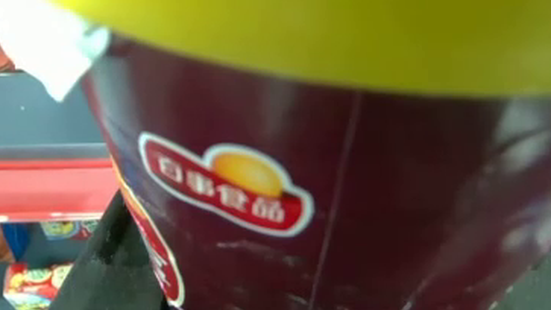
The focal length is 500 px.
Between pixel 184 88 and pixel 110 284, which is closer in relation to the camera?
pixel 184 88

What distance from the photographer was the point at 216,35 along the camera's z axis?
3.6 cm

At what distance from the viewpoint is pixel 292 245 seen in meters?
0.053

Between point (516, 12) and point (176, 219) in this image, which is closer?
point (516, 12)

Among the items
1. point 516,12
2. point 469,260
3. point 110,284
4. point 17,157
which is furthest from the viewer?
point 17,157

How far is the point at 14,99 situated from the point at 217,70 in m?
0.337

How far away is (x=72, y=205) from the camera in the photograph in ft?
1.050

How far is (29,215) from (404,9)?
13.05 inches

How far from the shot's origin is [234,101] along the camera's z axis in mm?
40

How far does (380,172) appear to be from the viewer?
0.043 m

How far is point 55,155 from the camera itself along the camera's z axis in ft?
1.005

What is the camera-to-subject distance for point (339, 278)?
0.057 m

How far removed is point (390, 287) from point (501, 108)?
0.088 feet

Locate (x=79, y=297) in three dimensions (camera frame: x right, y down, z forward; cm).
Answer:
(-3.0, 2.2, 7.8)

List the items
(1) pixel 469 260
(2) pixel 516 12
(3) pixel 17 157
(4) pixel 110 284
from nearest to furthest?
(2) pixel 516 12 → (1) pixel 469 260 → (4) pixel 110 284 → (3) pixel 17 157

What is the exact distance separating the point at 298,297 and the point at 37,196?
296mm

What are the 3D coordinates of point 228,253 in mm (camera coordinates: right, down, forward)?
(-5, 11, 56)

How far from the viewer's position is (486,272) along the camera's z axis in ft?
0.191

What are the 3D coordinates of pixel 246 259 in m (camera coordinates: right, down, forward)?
(-0.003, 0.011, 0.056)

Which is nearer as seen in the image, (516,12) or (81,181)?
(516,12)

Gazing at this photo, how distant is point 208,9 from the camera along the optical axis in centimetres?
3.6
